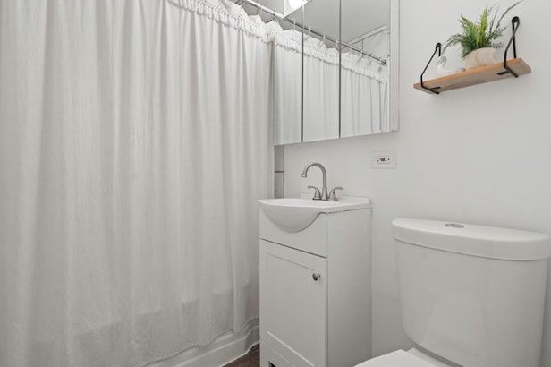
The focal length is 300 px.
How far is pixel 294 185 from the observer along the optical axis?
6.22 ft

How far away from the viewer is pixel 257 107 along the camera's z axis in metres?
1.83

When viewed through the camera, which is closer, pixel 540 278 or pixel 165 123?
pixel 540 278

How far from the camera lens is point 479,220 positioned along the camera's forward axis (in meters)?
1.10

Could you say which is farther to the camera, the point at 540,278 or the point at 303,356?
the point at 303,356

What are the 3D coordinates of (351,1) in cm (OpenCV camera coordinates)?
(38, -92, 150)

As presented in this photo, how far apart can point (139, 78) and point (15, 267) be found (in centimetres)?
89

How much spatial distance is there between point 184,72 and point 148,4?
13.0 inches

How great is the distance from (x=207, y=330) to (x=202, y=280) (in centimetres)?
27

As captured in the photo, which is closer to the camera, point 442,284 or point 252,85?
point 442,284

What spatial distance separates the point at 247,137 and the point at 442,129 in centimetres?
103

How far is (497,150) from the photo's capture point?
1.06 m

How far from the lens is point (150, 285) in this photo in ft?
4.62

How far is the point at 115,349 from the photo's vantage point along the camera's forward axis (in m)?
1.31

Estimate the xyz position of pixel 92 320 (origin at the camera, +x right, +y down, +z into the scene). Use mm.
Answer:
(-762, 568, 1246)

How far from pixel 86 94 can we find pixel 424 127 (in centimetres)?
142

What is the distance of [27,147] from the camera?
110 centimetres

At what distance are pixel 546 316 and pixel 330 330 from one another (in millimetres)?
744

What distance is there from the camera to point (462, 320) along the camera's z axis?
0.91 m

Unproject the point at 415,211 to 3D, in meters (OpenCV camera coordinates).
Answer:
(0.61, 0.12, 1.28)

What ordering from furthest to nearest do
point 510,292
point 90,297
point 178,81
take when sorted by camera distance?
1. point 178,81
2. point 90,297
3. point 510,292

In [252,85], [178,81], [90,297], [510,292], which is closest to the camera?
[510,292]

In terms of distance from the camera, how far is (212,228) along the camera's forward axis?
1.61 metres
